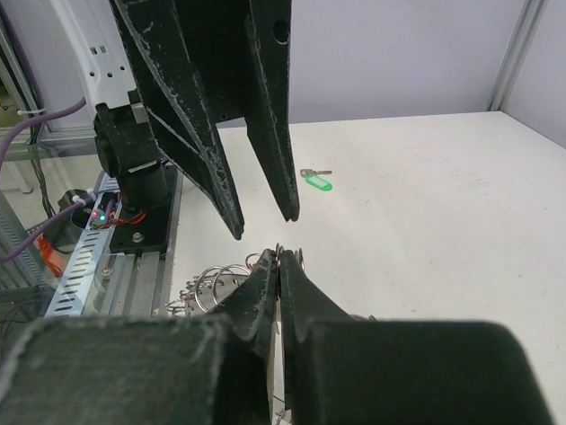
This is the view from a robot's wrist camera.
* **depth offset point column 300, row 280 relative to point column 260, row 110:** -0.048 m
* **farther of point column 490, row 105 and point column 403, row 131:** Point column 490, row 105
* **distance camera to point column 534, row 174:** 0.576 m
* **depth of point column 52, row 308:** 0.368 m
